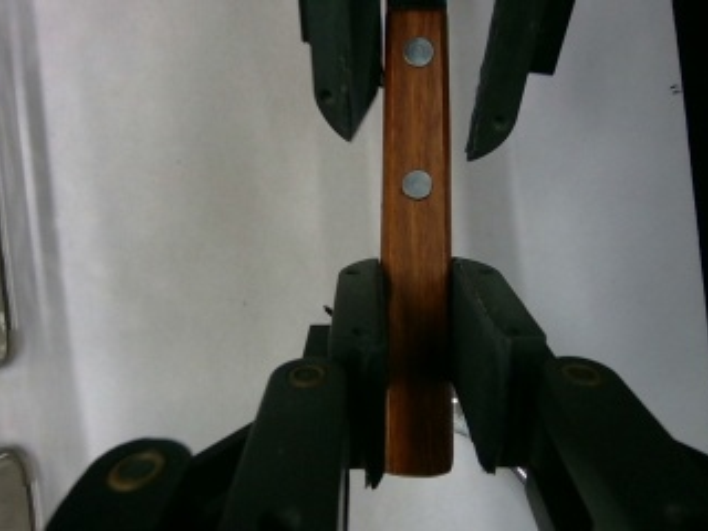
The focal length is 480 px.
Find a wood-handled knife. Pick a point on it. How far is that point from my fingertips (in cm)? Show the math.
Where the fingertips would meet: at (416, 297), depth ≈ 11.4 cm
Wood-handled knife: at (417, 222), depth ≈ 8.7 cm
Ahead = object depth − fingertip depth = 8.7 − 11.4 = -2.7 cm
Right of the fingertips ≈ -0.2 cm
Down from the fingertips ≈ -1.5 cm
Distance = √(ahead² + right² + down²) = √((-2.7)² + (-0.2)² + (-1.5)²) = 3.1 cm
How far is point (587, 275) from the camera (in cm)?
14.5
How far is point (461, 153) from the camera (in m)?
0.153
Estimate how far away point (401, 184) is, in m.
0.086
